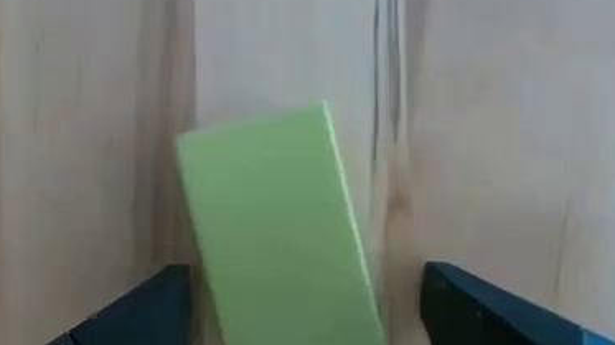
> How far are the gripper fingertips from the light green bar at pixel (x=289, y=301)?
Approx. 1.8 centimeters.
